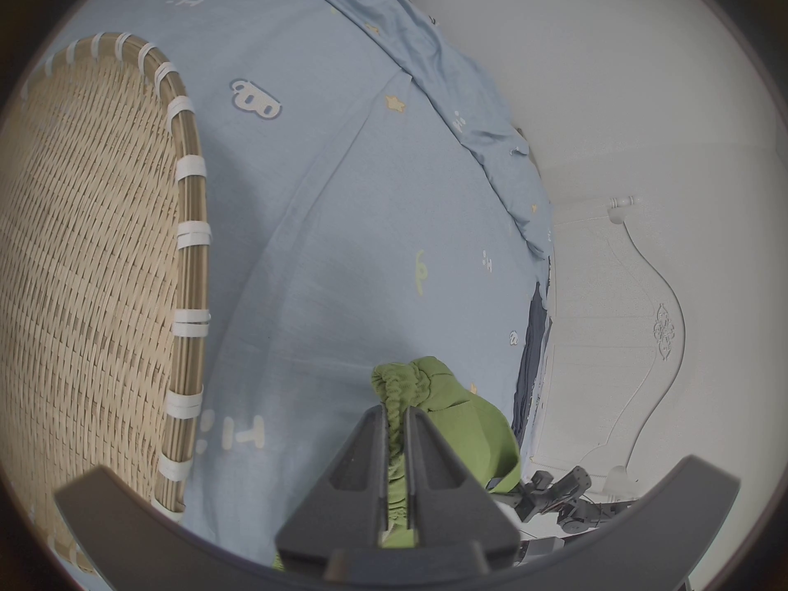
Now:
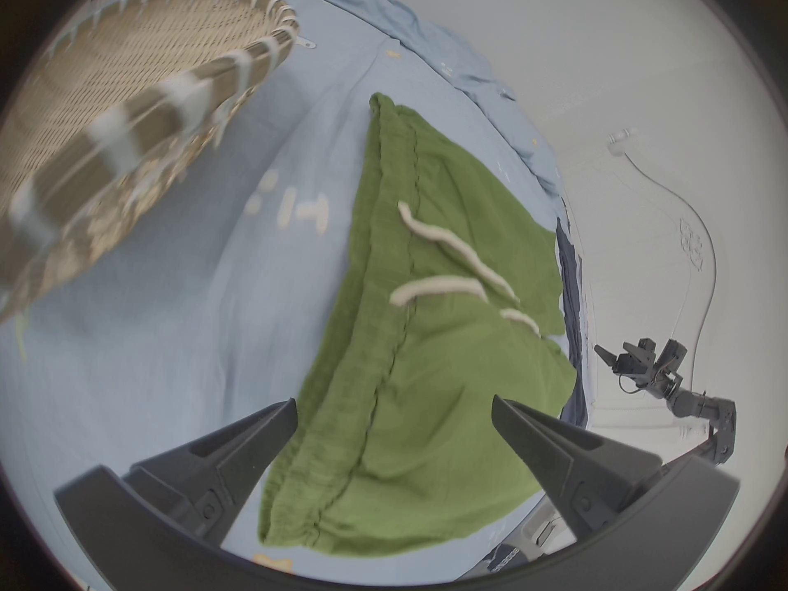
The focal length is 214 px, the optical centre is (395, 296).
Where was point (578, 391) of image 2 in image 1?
[513, 456]
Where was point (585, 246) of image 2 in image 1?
[559, 308]
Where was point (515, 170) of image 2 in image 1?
[503, 248]
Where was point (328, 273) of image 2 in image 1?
[269, 471]
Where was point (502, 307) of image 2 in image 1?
hidden
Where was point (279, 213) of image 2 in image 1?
[222, 440]
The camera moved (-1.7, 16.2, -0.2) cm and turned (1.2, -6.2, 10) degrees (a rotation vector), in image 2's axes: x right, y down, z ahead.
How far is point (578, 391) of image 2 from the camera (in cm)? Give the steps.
In image 1: (513, 456)
Lens distortion: too large to triangulate
Depth by eye ≈ 45.2 cm
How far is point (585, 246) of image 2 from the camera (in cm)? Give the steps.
In image 1: (559, 308)
Lens distortion: too large to triangulate
Depth by eye ≈ 77.8 cm
